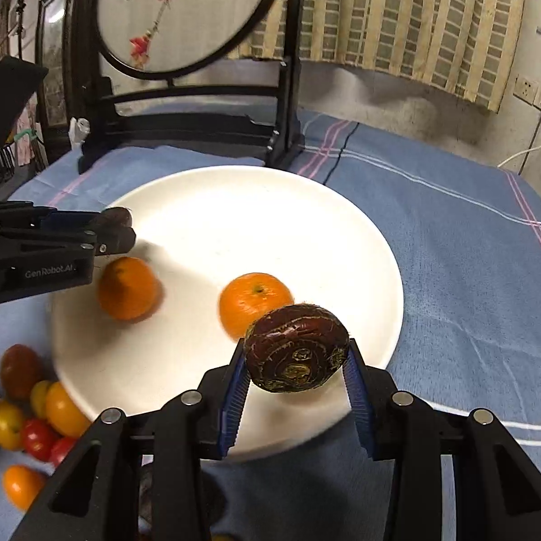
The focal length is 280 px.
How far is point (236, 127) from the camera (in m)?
0.31
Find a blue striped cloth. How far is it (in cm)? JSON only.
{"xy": [500, 327], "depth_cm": 18.9}
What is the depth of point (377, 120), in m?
0.84
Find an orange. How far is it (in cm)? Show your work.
Pixel: (247, 297)
Edges: (220, 320), (279, 280)
Size in pixels = sqrt((279 - 220)^2 + (320 - 280)^2) = 71 px
True size ≈ 4.1 cm
Distance from the camera = focal length * true size / size in pixels = 280 * 4.1 / 71 = 16.2 cm
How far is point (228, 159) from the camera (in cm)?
34.5
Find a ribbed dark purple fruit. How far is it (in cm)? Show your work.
Pixel: (295, 348)
Edges: (244, 354), (348, 341)
Size in pixels = sqrt((348 - 244)^2 + (354 - 341)^2) = 105 px
True size ≈ 3.9 cm
Distance from the camera = focal length * true size / size in pixels = 280 * 3.9 / 105 = 10.4 cm
